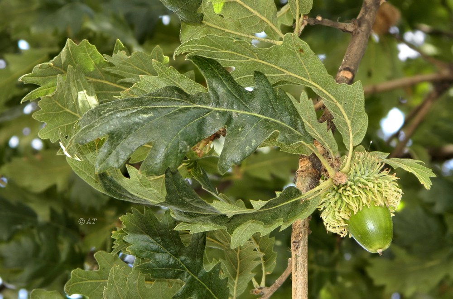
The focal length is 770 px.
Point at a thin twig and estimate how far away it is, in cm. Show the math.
Position in the image: (332, 24)
Edge pixels: (305, 19), (356, 27)
Size in pixels = sqrt((356 - 305)^2 + (27 - 19)^2) = 52 px
Actual size ≈ 2.3 cm
Depth = focal length * actual size / size in pixels = 770 * 2.3 / 52 = 34.1 cm
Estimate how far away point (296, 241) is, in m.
0.31
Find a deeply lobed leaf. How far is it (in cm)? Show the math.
Position in the image: (191, 121)
Edge pixels: (73, 138), (296, 111)
Size in pixels = sqrt((296 - 73)^2 + (138 - 111)^2) = 225 px
Actual size ≈ 8.6 cm
Depth = focal length * actual size / size in pixels = 770 * 8.6 / 225 = 29.4 cm
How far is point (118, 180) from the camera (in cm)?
30.3
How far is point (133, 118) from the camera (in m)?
0.29
